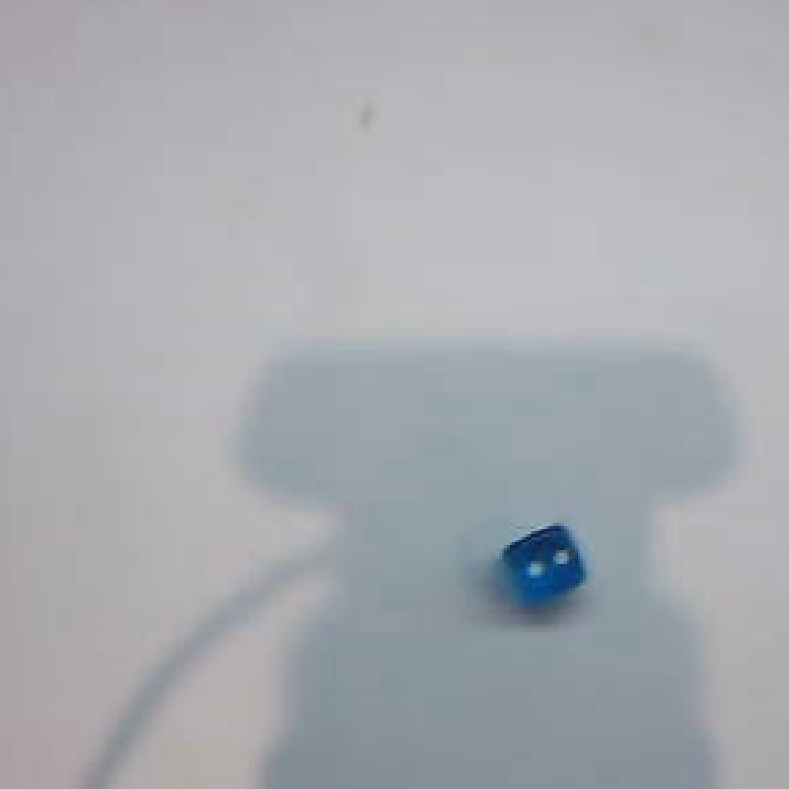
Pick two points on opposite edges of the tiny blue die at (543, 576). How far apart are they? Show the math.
Physical span ≈ 1.3 cm
Opposite edges: (523, 536), (557, 603)
Apparent span = √((557 − 523)² + (603 − 536)²) = 75 px
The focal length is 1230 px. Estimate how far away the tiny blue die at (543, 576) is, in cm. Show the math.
Depth = focal length × physical span / apparent span = 1230 × 1.3 / 75 = 21.3 cm
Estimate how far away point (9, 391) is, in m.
0.21
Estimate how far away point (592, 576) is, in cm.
22.3
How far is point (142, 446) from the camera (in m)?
0.21
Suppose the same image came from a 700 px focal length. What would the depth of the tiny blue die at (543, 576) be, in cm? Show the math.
Depth = focal length × physical span / apparent span = 700 × 1.3 / 75 = 12.1 cm
